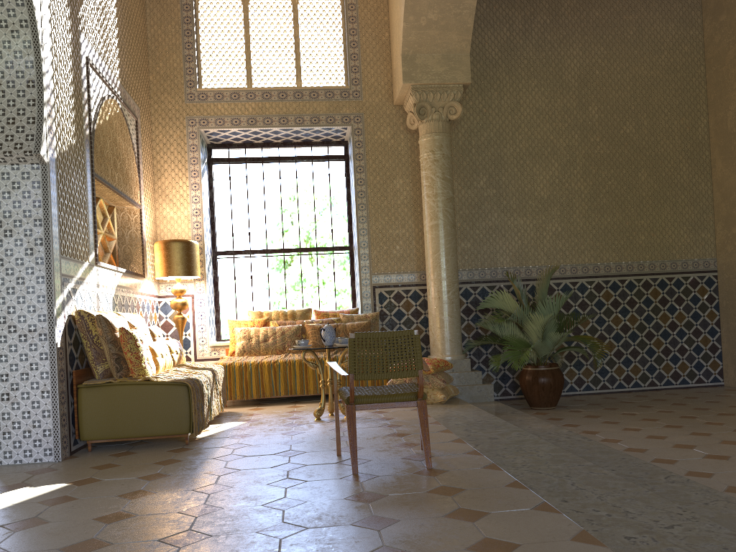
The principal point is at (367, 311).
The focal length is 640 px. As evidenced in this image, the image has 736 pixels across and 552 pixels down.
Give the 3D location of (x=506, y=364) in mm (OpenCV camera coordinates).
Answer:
(2655, 1021, 12212)

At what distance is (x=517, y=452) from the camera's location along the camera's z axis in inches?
234

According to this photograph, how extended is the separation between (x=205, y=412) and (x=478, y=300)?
6.17 m

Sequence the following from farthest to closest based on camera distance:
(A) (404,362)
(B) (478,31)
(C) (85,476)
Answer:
(B) (478,31), (C) (85,476), (A) (404,362)

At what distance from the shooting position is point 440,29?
35.4ft

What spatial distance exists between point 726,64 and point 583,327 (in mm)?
5667

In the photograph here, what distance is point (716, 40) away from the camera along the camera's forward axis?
12359mm

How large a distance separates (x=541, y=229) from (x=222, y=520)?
31.5ft

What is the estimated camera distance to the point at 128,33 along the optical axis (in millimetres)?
10313

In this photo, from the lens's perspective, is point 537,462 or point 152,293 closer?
point 537,462

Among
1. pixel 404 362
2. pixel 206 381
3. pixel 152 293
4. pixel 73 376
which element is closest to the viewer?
pixel 404 362

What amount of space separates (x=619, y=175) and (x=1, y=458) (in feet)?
37.2

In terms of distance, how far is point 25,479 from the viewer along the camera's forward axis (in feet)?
19.2

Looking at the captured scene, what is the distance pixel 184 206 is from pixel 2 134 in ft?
17.0

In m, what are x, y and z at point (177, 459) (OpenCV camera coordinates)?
(-1.92, 1.49, 6.42)

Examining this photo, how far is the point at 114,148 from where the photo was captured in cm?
916

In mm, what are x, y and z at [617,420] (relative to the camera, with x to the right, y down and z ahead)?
(3712, 1614, 9459)

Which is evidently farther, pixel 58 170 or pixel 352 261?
pixel 352 261

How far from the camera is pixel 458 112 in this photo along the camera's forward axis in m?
11.2

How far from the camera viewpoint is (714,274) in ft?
41.5

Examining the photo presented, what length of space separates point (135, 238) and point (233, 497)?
6.67 meters

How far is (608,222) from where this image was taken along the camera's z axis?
40.9ft

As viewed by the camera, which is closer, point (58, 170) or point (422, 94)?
point (58, 170)
